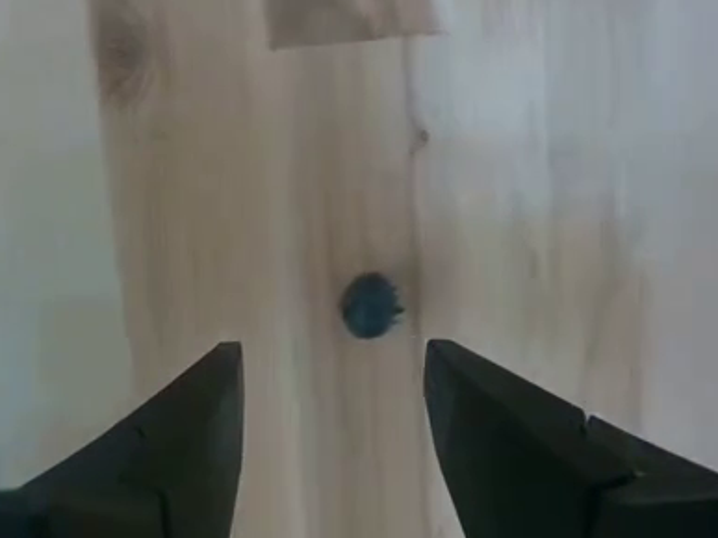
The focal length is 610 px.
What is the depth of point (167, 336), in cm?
16.0
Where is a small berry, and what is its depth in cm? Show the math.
Position in the image: (370, 305)
Opposite edges: (360, 275), (380, 337)
Apparent size = √((380 − 360)² + (337 − 275)²) = 65 px
Physical size ≈ 1.7 cm
Depth = focal length × physical size / apparent size = 610 × 1.7 / 65 = 16.0 cm
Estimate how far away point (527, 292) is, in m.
0.149
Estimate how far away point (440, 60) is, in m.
0.142
